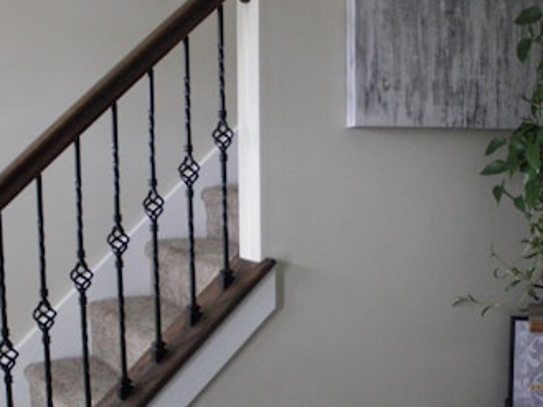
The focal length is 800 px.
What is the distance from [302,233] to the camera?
209cm

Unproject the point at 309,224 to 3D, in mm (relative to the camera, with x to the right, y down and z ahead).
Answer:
(100, 56, 2096)

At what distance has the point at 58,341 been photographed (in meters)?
2.94

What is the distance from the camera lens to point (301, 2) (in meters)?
2.08

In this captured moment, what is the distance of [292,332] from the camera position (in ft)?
6.84

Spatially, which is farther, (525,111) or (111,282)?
(111,282)

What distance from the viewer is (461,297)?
2.33 metres

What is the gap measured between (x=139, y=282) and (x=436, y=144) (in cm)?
134

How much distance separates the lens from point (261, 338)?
205 centimetres

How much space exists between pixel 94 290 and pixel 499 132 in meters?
1.58

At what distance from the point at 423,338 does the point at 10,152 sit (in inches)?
61.3

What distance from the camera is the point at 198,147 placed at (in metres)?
3.28

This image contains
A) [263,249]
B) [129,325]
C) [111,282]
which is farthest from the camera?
[111,282]

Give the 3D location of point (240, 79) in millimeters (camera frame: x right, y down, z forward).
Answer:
(-80, -321, 2125)

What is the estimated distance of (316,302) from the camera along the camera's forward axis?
212cm

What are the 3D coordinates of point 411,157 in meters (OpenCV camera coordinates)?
(0.39, -0.13, 2.24)

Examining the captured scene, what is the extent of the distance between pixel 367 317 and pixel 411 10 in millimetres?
841

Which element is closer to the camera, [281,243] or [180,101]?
[281,243]

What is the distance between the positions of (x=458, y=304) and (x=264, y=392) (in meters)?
0.66

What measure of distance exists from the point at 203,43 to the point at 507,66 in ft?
4.44

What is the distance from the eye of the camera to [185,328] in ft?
6.61

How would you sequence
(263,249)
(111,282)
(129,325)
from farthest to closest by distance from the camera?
(111,282), (129,325), (263,249)
